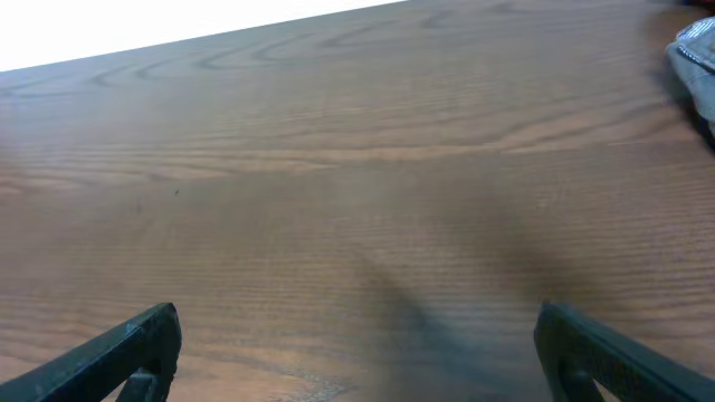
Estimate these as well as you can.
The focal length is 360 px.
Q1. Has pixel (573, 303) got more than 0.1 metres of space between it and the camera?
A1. yes

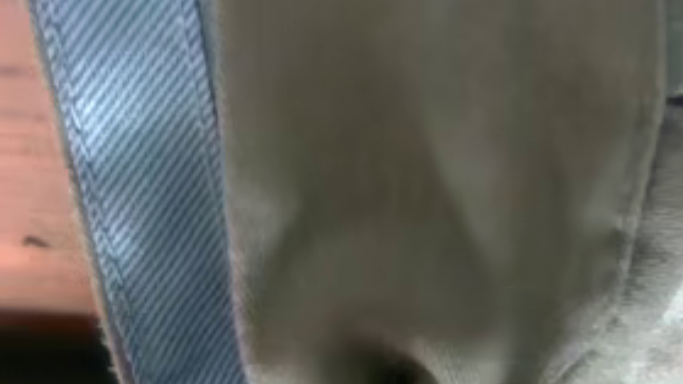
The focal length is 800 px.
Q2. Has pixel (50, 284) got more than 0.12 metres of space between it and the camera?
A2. yes

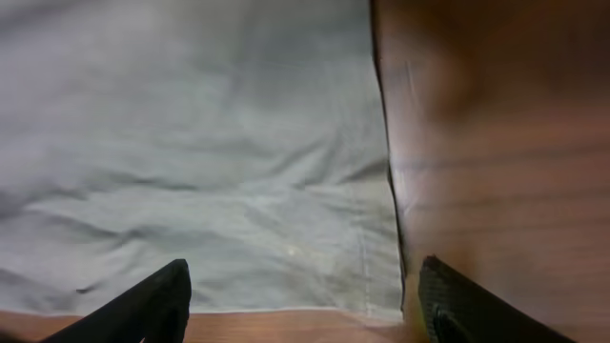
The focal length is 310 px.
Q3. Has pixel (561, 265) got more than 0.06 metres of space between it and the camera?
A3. yes

